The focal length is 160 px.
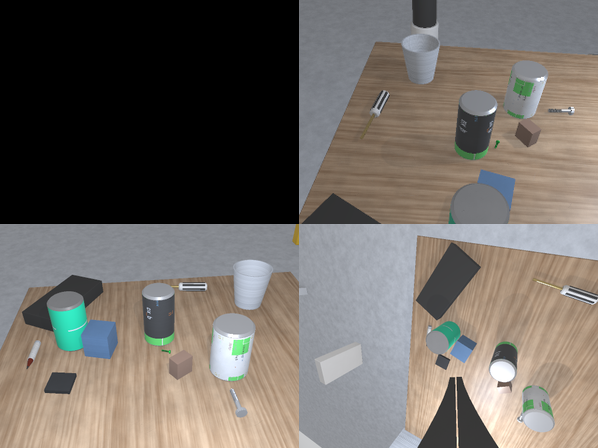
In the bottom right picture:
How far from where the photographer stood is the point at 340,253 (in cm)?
152.6

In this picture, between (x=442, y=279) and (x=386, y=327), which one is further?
(x=386, y=327)

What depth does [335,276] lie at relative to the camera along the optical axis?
5.452 feet

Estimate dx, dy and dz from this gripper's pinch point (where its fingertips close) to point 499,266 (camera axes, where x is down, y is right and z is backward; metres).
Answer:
(-0.224, 0.129, -0.285)

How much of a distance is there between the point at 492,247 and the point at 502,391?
420 millimetres

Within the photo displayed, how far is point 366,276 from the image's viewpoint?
1.496 meters

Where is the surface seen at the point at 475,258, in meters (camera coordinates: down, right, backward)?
(-0.215, 0.073, -0.435)

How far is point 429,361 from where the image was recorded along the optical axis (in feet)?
2.074

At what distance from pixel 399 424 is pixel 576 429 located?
221.6 cm

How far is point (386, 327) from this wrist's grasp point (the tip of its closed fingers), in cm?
163.1

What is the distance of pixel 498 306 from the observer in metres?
0.455

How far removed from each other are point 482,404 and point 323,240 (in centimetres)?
205.8

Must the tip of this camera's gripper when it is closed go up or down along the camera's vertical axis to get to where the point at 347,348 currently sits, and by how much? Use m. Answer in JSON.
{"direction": "down", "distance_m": 0.101}

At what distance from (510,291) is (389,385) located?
1.925 m

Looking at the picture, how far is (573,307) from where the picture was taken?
386 mm

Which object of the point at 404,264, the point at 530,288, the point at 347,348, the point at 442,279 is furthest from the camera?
the point at 347,348

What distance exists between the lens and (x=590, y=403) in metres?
0.448

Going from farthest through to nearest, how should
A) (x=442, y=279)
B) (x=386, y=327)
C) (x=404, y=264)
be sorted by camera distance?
(x=386, y=327)
(x=404, y=264)
(x=442, y=279)

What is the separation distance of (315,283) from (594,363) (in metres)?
2.488

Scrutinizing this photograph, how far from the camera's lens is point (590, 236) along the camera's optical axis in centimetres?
82.2

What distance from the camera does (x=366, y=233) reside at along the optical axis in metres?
1.337

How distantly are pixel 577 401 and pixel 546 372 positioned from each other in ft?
0.399

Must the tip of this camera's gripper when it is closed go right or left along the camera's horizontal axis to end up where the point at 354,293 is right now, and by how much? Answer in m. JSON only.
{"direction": "left", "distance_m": 0.989}

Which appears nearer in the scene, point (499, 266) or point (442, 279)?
point (499, 266)

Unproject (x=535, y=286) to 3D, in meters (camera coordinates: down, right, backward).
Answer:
(-0.127, 0.223, -0.402)

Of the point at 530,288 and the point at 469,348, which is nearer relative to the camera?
the point at 530,288

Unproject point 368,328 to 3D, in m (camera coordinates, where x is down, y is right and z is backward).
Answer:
(-0.087, -0.887, -1.742)
